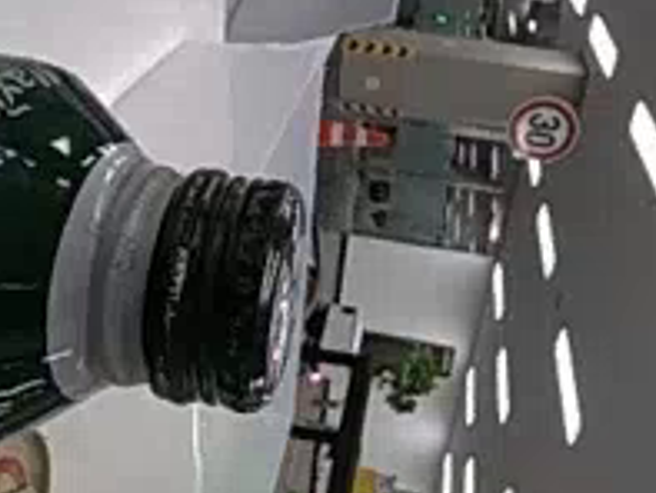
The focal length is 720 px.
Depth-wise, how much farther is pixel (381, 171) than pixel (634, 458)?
roughly 8.19 m
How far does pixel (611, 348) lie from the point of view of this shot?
roughly 5.76 m
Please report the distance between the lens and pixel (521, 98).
roughly 8.32 m
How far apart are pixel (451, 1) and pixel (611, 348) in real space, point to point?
roughly 6.97 m
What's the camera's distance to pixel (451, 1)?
roughly 11.00 m
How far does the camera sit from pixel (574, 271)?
roughly 7.17 m
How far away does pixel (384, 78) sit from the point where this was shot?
roughly 8.51 m
